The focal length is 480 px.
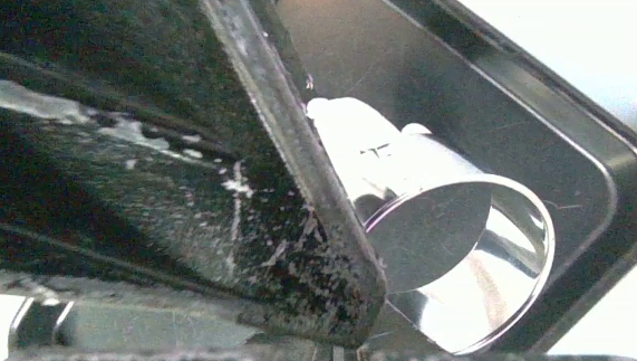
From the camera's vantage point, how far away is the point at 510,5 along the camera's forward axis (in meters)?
0.234

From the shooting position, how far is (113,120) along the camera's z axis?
57mm

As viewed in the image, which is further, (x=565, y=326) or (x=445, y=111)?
(x=445, y=111)

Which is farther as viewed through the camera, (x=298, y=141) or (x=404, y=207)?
(x=404, y=207)

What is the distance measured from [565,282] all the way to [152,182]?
219 millimetres

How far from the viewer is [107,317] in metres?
0.319

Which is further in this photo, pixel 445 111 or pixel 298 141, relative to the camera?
pixel 445 111

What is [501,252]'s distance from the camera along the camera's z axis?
0.472ft

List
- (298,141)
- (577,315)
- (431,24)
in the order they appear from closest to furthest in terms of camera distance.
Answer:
(298,141) → (577,315) → (431,24)

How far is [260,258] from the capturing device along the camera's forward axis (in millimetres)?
68

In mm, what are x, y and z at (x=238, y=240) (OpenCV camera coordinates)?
(-11, 8, 67)

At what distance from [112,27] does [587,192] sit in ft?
0.749

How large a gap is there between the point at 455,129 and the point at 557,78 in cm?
5.4

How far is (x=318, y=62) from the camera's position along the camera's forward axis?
26.6 cm

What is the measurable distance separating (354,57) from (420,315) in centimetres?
15.6

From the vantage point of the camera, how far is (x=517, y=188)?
0.130m

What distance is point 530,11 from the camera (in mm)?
231

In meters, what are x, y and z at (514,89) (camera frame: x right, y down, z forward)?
(0.096, -0.044, 0.232)

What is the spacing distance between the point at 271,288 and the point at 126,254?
0.81 inches

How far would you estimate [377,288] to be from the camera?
0.073m

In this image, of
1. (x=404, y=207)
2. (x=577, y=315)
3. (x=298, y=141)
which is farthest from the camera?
(x=577, y=315)

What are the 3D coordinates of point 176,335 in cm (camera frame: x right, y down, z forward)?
(-9.0, 9.9, 30.3)

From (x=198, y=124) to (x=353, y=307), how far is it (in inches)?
1.41
